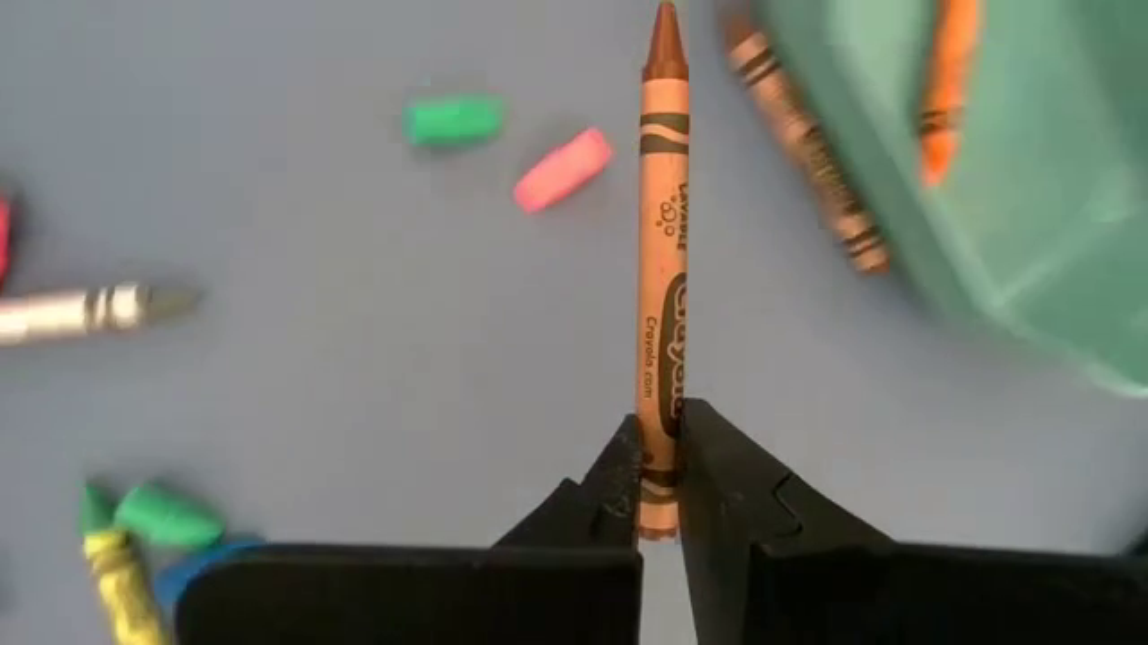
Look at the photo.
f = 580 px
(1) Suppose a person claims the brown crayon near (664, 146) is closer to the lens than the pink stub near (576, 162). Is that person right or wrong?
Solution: right
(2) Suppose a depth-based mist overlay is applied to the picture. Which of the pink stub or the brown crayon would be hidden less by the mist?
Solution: the brown crayon
